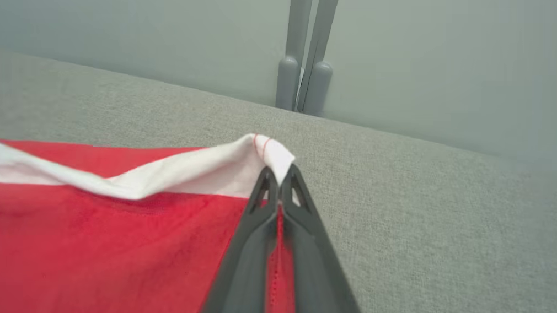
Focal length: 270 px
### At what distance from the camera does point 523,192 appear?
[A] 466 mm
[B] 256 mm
[B]

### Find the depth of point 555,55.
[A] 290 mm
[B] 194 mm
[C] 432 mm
[C]

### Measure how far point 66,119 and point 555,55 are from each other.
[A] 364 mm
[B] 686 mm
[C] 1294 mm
[B]

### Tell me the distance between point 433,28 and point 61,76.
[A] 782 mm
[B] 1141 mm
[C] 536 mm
[C]

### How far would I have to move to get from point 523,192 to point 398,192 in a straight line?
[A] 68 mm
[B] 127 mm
[B]

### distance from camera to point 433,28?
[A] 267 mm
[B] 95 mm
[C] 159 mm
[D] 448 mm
[D]

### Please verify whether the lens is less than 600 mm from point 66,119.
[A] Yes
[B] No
[A]

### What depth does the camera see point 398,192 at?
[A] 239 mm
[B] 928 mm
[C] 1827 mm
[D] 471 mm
[A]

